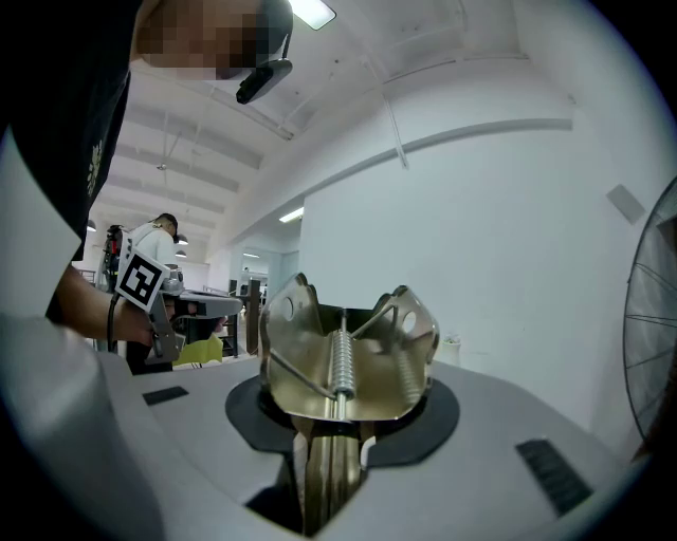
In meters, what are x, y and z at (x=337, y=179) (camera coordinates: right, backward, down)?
(-0.031, -1.271, -0.774)

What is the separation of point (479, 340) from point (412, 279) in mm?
448

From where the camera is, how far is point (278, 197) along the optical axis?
1.836 m

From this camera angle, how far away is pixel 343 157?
3.974ft

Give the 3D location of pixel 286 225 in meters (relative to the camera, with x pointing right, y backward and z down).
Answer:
(-1.437, -3.936, -1.117)

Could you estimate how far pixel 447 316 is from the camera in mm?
665

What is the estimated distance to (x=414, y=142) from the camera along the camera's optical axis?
827mm

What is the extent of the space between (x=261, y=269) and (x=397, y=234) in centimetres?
471.3

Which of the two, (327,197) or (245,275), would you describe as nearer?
(327,197)

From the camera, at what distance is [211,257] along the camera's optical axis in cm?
453.7

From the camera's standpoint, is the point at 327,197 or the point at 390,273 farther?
the point at 327,197

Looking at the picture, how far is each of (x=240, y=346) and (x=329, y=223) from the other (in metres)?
2.416

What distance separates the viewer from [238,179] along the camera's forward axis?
3.206 metres

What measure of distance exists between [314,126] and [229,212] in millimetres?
3600

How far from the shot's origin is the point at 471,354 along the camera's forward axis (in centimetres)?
56.2

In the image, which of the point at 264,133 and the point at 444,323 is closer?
the point at 444,323

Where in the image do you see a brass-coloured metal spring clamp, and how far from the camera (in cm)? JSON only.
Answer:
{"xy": [346, 355], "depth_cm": 8.2}

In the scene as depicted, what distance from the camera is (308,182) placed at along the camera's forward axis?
1464 millimetres
